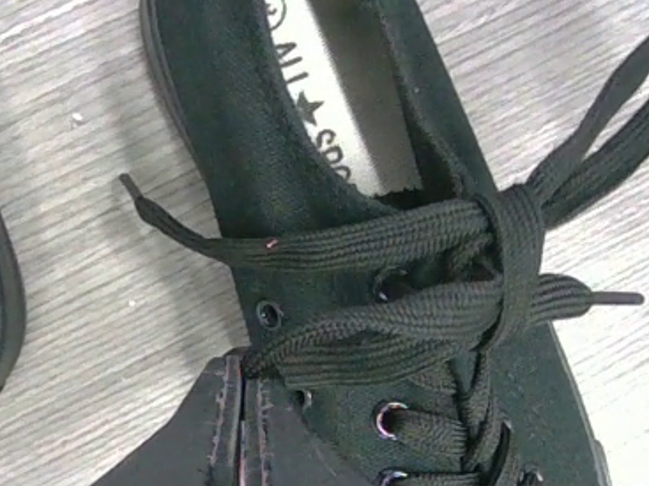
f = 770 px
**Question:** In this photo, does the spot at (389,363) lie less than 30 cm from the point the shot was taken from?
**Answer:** Yes

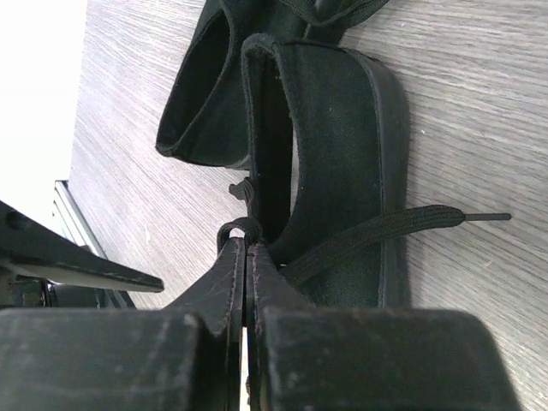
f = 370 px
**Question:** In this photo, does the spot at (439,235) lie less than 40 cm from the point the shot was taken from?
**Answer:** Yes

